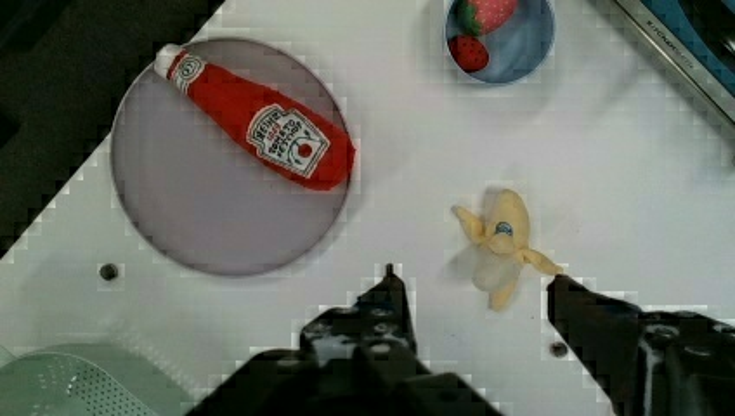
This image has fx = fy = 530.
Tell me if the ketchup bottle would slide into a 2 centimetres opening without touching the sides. no
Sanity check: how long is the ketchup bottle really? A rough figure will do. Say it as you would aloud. twenty-three centimetres
